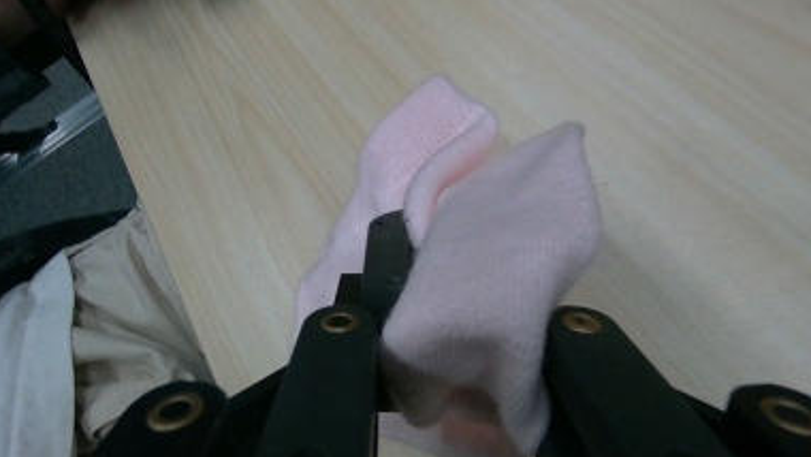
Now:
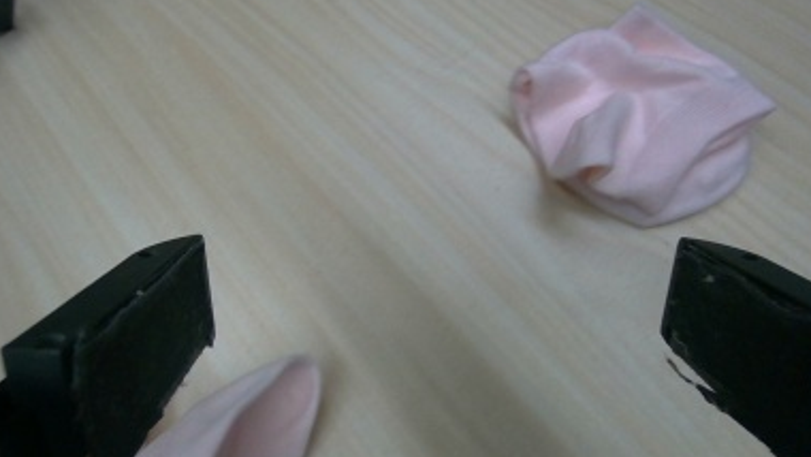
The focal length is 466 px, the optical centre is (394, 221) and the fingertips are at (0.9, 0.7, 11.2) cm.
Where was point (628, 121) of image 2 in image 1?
out of view
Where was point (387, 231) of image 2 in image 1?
[687, 141]
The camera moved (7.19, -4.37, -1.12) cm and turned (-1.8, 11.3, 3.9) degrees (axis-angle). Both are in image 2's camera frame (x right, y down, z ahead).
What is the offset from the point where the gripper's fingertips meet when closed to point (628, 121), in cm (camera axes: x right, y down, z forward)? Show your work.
In image 1: out of view, so can't triangulate
Depth: about 17.8 cm
Right of the camera = (x - centre x) * depth / focal length = (628 - 394) * 17.8 / 466 = 8.9 cm
Down from the camera = (y - centre y) * depth / focal length = (121 - 221) * 17.8 / 466 = -3.8 cm
From the fingertips = (right, down, depth) - fingertips = (8.9, -3.8, 17.8) - (0.9, 0.7, 11.2) = (8.0, -4.5, 6.6) cm
Is that point where the fingertips would close? no
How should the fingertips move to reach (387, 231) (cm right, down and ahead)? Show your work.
In image 1: (687, 141)
Lens distortion: small
Without the rotation = (687, 141) rotated by (1.8, -11.3, -3.9) degrees = (567, 119)
Parallax in x = 567 - 387 = 180 px
Pixels from centre = 567 - 394 = 173 px
Depth = (focal length * move right - pixels from centre * move ahead) / parallax = (466 * 7.19 - 173 * (-1.12)) / 180 = (3350.54 - (-193.76)) / 180 = 3544.3 / 180 = 19.7 cm
Right of the camera = (x - centre x) * depth / focal length = (387 - 394) * 19.7 / 466 = -0.3 cm
Down from the camera = (y - centre y) * depth / focal length = (231 - 221) * 19.7 / 466 = 0.4 cm
From the fingertips = (right, down, depth) - fingertips = (-0.3, 0.4, 19.7) - (0.9, 0.7, 11.2) = (-1.2, -0.3, 8.5) cm
Is that point where the fingertips would close? no
